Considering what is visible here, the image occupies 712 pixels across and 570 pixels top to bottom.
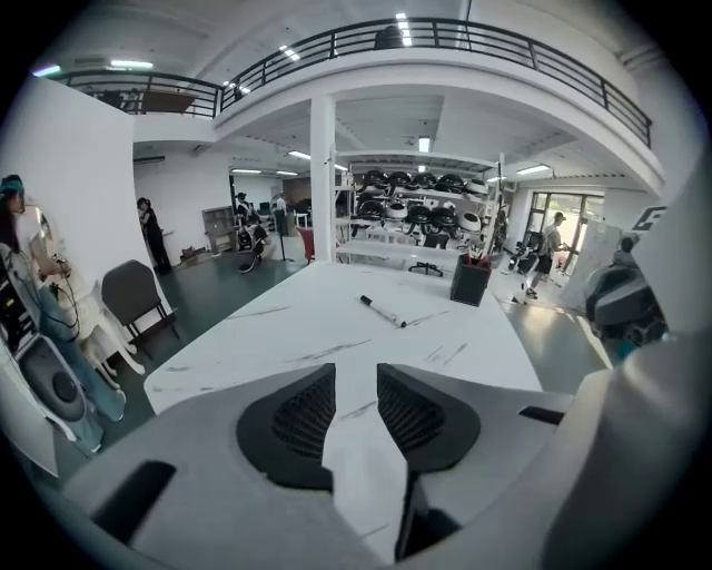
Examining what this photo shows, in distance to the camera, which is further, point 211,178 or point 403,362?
point 211,178

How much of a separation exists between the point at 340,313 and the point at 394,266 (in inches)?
122.52

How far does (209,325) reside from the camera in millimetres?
1357

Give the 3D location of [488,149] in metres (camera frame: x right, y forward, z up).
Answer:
(3.031, 2.643, 3.016)

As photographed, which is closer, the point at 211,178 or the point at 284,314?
the point at 284,314

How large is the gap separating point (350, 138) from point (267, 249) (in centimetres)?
321.2

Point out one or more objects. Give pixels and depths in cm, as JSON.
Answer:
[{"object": "marker", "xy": [383, 312], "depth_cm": 40.1}]

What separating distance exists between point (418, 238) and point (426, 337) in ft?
9.929

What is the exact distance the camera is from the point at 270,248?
9.857 feet

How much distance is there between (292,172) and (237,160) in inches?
69.08

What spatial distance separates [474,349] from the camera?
11.68 inches

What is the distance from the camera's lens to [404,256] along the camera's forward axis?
2.213 meters

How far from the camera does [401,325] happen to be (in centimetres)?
36.1

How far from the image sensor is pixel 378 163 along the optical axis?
7.274 ft

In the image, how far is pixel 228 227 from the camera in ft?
12.846

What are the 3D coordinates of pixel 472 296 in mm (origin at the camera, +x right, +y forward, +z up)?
(332, 426, -43)

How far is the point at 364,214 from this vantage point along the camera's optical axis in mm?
2112

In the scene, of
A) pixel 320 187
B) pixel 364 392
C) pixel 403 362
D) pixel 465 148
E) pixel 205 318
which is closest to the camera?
pixel 364 392
